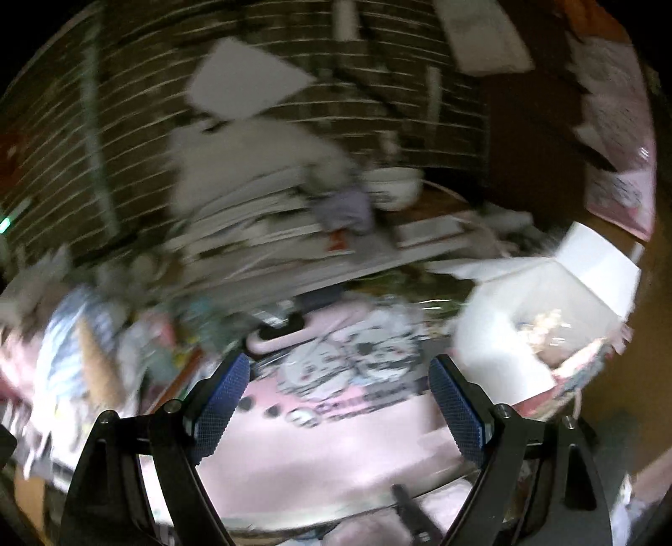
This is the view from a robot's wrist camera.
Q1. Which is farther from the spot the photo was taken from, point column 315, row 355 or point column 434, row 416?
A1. Point column 315, row 355

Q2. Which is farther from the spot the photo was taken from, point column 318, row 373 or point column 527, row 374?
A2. Point column 318, row 373

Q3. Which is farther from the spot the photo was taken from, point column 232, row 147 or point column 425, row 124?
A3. Point column 425, row 124

